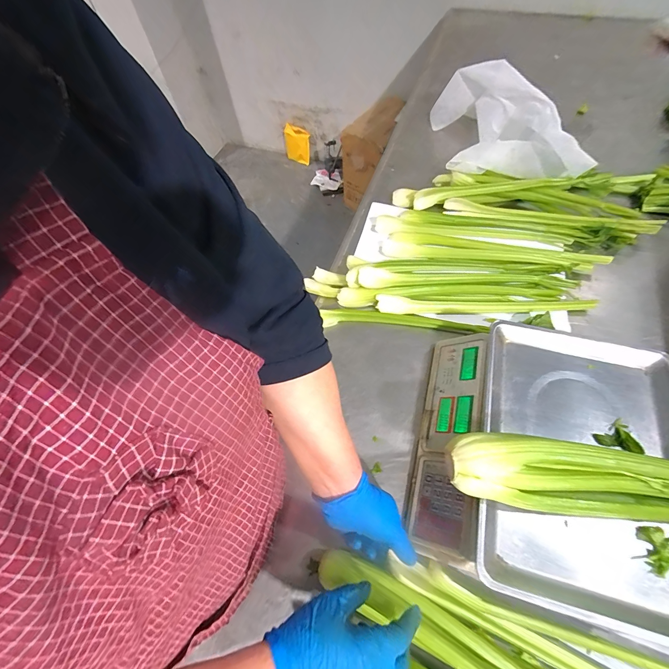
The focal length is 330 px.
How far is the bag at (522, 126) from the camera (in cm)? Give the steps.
Edges: (445, 164), (596, 164)
Actual span ≈ 35.9 cm
Span in the image = 596 − 445 = 151 px
Depth = focal length × actual span ÷ span in the image = 330 × 35.9 ÷ 151 = 78.5 cm
